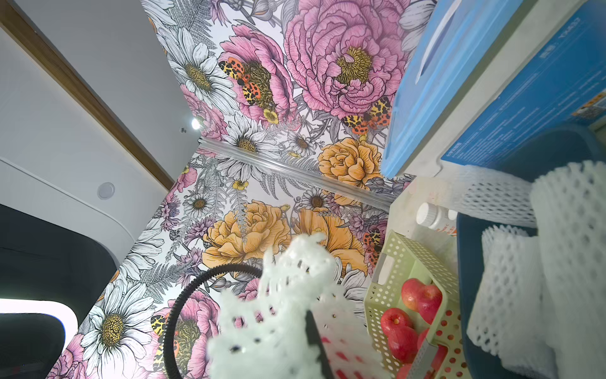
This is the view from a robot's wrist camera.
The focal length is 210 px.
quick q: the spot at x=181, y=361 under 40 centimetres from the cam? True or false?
false
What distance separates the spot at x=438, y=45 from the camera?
26.9 centimetres
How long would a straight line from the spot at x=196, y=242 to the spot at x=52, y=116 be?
142.0 centimetres
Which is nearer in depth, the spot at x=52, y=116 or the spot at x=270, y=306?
the spot at x=270, y=306
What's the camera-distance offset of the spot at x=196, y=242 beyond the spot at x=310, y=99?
19.0 centimetres
